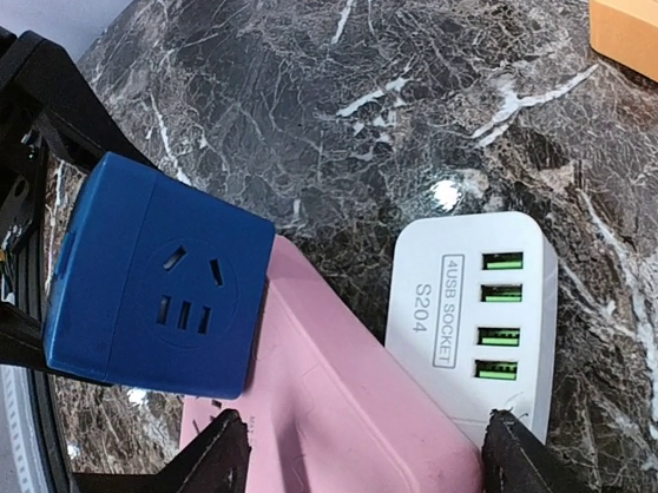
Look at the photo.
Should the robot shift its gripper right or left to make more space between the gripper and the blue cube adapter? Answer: Right.
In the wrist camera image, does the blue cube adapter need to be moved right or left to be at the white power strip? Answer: Right.
